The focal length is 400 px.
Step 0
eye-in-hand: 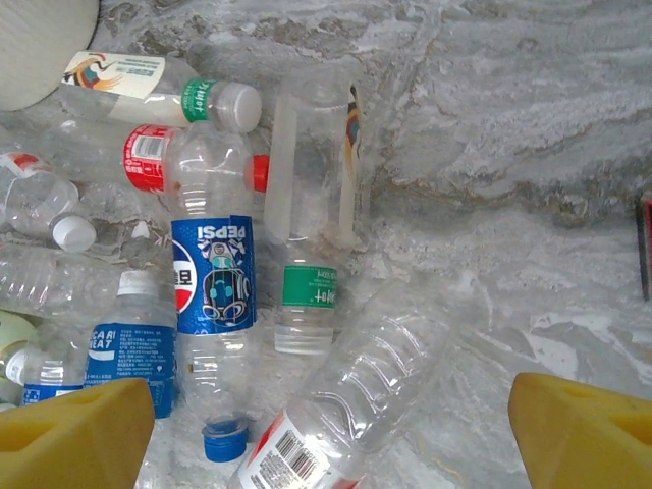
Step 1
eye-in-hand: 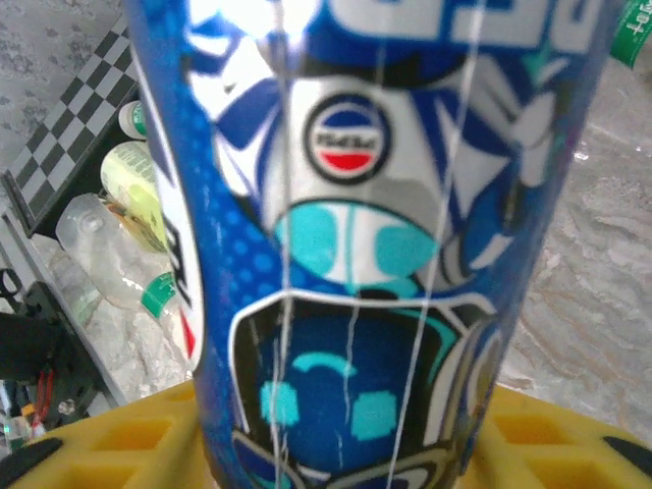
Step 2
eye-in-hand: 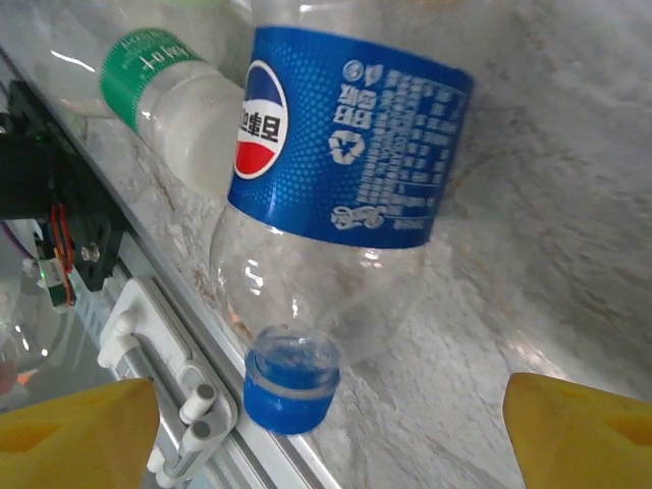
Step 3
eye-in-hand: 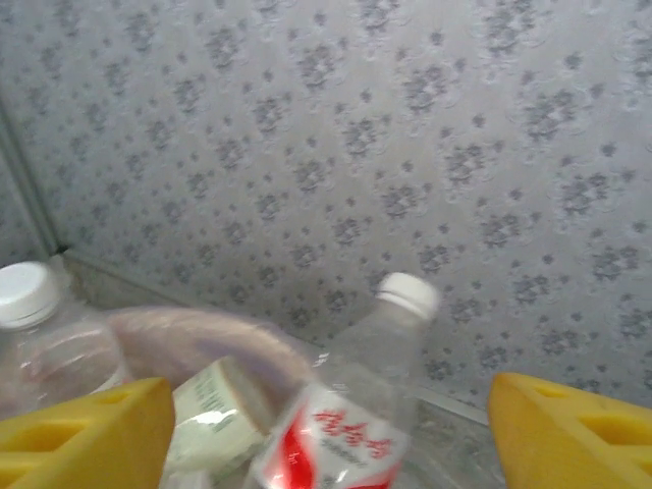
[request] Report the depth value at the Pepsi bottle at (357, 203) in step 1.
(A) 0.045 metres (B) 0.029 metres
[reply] (A) 0.045 metres
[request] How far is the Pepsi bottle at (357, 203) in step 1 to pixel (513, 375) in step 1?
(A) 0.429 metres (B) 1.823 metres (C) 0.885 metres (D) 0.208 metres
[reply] (D) 0.208 metres
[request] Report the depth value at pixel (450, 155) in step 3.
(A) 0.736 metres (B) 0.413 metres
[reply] (B) 0.413 metres
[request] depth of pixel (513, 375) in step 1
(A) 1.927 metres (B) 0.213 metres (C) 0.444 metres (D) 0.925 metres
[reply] (B) 0.213 metres
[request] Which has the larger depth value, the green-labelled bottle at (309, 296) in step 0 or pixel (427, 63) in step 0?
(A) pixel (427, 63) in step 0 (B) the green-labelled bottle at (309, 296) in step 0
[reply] (A) pixel (427, 63) in step 0
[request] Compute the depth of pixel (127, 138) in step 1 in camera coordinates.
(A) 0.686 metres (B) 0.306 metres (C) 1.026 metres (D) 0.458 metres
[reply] (D) 0.458 metres
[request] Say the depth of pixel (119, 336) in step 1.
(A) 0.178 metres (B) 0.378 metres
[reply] (B) 0.378 metres
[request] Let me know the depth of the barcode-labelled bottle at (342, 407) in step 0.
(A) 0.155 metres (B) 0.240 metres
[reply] (B) 0.240 metres
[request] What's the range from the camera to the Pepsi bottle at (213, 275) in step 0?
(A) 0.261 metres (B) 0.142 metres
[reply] (A) 0.261 metres
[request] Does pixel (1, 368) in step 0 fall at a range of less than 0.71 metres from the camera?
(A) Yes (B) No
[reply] (A) Yes
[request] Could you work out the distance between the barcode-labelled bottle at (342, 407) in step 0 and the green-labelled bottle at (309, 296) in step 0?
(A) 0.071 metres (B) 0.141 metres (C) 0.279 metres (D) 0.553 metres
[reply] (A) 0.071 metres
